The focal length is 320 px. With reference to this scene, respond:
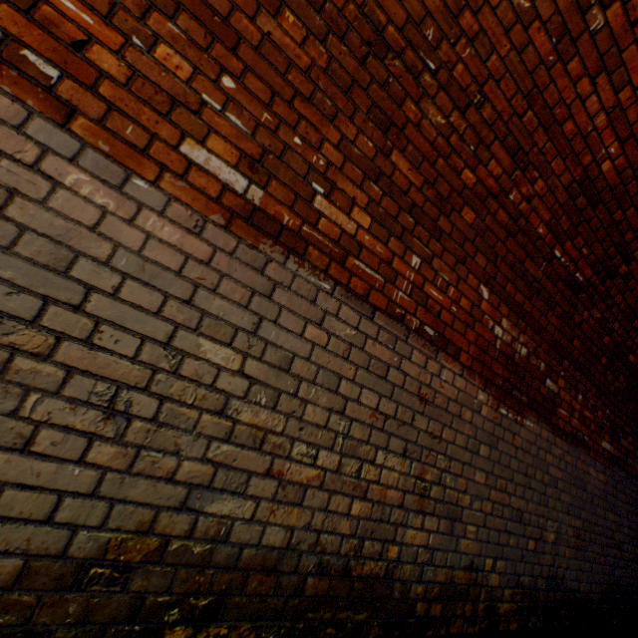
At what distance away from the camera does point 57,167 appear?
3.60ft

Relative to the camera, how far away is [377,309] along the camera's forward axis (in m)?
1.88

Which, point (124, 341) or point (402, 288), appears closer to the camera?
point (124, 341)

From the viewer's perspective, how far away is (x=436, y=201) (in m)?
2.14

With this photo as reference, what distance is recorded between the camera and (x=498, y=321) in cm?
259

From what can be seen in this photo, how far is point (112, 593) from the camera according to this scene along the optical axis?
43.1 inches

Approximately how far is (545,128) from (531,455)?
262cm

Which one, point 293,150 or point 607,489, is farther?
point 607,489

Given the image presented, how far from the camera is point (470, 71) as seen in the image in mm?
1964

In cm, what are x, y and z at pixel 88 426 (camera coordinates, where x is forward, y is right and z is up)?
(109, -79, -37)

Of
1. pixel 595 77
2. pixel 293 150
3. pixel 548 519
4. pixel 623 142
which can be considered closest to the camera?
pixel 293 150

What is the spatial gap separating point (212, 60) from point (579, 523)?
15.9ft

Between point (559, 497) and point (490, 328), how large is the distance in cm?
195

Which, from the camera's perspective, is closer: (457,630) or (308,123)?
(308,123)

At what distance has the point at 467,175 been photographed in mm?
2211

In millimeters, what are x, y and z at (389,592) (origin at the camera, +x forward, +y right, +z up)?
(1780, 392, -1527)

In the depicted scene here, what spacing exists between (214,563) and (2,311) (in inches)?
47.0

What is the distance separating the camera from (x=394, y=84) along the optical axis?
1.84 meters

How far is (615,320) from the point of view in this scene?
3.51m

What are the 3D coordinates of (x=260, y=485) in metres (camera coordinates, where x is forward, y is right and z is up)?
(1.42, -0.26, -0.74)

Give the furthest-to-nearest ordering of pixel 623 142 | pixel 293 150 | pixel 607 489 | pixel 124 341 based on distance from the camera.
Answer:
pixel 607 489, pixel 623 142, pixel 293 150, pixel 124 341

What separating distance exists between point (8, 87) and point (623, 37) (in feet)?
10.7

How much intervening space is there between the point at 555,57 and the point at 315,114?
169 centimetres
